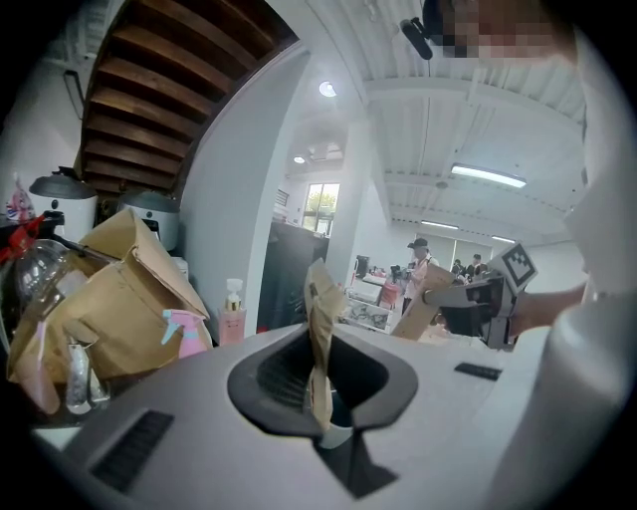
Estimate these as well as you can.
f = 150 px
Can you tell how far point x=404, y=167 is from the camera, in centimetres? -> It's about 241cm away.
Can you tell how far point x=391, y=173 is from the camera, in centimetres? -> It's about 274cm away.
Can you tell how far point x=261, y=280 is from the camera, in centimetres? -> It's about 77cm away.
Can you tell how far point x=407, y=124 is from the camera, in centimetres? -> It's about 141cm away.
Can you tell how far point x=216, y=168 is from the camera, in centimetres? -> It's about 97cm away.
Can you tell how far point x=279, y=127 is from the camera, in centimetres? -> It's about 65cm away.
